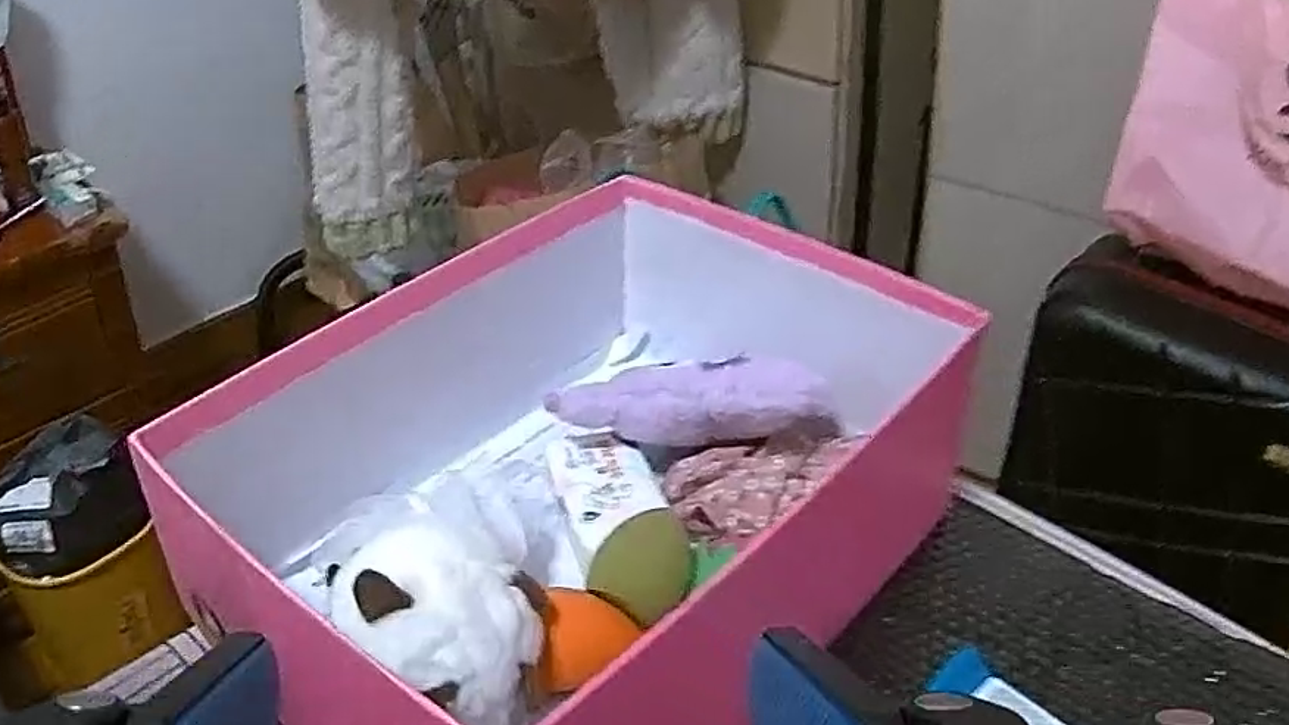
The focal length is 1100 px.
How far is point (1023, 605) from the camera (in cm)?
43.3
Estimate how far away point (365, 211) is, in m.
1.168
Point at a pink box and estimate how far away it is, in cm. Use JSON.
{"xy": [250, 472], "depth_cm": 43.7}
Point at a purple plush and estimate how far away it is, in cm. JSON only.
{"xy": [742, 399], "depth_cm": 45.9}
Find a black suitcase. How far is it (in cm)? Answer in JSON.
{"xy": [1199, 431], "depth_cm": 82.0}
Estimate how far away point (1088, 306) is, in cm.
88.4
